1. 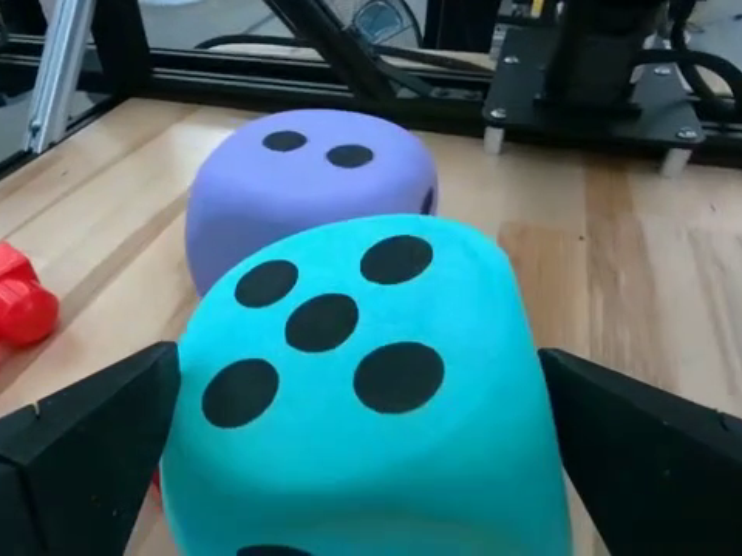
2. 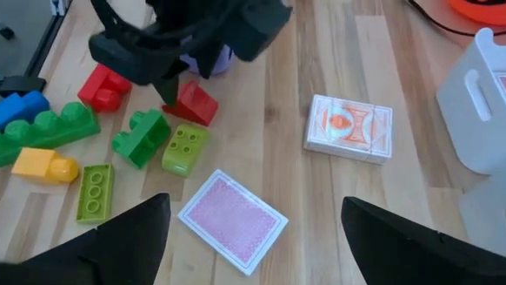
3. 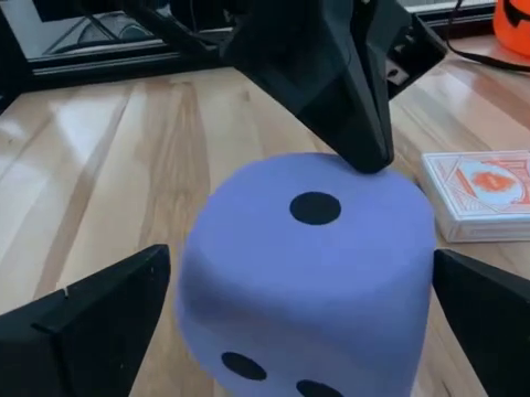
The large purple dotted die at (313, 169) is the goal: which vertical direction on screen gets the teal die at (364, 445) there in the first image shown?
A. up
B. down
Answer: A
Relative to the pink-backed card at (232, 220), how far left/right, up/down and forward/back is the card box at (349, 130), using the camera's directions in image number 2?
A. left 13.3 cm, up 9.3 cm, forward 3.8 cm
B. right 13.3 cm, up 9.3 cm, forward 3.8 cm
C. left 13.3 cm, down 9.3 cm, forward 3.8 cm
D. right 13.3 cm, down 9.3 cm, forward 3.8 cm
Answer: B
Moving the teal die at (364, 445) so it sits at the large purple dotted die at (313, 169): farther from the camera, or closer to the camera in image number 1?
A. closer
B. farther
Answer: B
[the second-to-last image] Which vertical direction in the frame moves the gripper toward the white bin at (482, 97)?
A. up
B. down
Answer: A
